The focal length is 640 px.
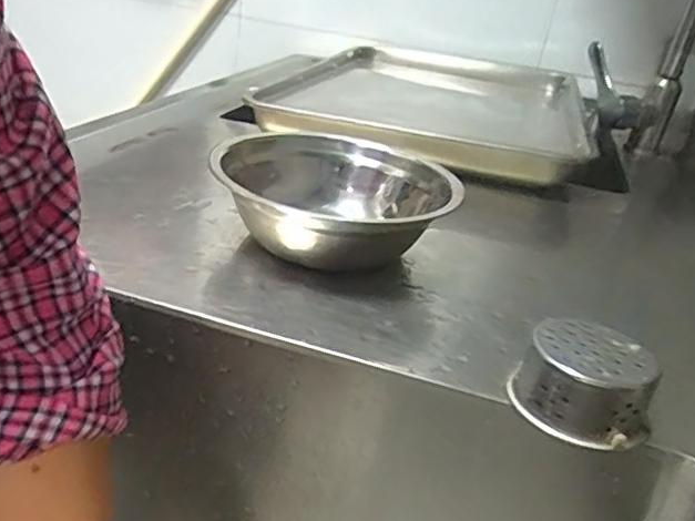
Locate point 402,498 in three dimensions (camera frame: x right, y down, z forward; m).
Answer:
(0.036, 0.157, 0.427)

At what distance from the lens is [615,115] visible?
89.6 centimetres

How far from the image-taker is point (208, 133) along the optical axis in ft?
4.57

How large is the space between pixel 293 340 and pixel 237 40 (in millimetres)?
1078

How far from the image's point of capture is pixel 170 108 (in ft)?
4.59

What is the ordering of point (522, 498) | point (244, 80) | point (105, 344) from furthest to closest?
point (244, 80) → point (522, 498) → point (105, 344)

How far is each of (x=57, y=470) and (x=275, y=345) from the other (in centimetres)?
14.4

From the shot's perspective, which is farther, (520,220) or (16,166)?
(520,220)

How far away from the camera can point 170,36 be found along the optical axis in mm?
1344

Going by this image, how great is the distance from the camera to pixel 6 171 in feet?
0.79

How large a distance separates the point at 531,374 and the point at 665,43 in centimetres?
77.3

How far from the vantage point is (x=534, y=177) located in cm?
68.7

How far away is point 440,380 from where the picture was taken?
37.0 cm

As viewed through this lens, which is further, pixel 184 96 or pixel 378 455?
pixel 184 96

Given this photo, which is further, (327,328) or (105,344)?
(327,328)

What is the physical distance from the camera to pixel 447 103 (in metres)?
1.13

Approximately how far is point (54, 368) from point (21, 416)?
26 mm

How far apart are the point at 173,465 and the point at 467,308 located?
0.794ft

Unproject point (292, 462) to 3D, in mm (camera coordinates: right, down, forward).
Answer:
(-37, 135, 427)

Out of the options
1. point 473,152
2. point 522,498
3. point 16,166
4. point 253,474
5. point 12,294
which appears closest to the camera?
point 16,166

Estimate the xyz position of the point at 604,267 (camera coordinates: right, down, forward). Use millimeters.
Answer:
(418, 12, 1083)

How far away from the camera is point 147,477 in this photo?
47.4 centimetres

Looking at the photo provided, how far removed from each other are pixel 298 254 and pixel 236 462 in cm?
15.5
